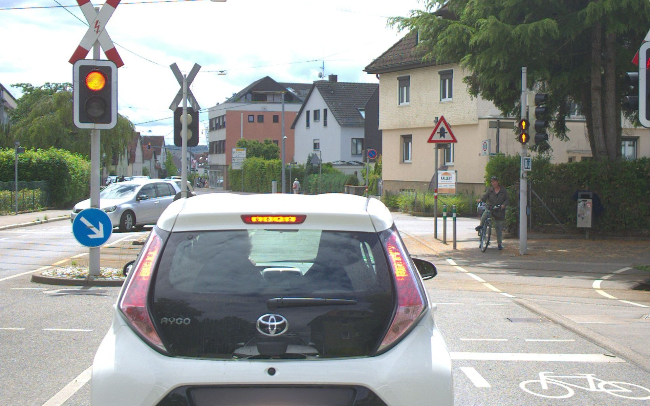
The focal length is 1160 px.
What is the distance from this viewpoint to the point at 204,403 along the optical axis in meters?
4.92

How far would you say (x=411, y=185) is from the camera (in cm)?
5696

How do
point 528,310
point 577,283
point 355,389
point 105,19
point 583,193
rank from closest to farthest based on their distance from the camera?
1. point 355,389
2. point 528,310
3. point 105,19
4. point 577,283
5. point 583,193

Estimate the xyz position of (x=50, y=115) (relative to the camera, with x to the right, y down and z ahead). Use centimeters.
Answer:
(-1664, -505, 7093)

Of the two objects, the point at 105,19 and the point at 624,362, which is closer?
the point at 624,362

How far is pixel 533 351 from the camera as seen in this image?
11147mm

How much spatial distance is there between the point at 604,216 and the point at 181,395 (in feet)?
78.9

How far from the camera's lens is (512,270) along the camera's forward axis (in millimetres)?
22518

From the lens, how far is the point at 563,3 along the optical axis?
25286 millimetres

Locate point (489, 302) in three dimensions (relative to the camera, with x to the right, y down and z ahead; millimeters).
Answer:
(2349, 1459, 16397)

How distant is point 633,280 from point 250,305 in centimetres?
1713

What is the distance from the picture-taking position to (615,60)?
2807cm

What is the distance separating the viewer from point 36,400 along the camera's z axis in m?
8.12

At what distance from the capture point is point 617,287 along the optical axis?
19.5 metres

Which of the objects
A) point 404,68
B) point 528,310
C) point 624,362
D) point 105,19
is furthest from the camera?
point 404,68

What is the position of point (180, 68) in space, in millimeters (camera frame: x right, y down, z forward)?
(-3644, -3328, 29746)

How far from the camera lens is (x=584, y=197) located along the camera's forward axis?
27.9m

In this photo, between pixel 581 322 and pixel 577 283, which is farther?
pixel 577 283

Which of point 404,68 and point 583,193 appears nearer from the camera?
point 583,193

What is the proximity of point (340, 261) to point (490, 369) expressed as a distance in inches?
196

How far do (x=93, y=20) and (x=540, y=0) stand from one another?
38.4 feet

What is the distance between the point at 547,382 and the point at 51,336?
4966 millimetres

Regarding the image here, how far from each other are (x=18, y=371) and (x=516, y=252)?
17.9 m
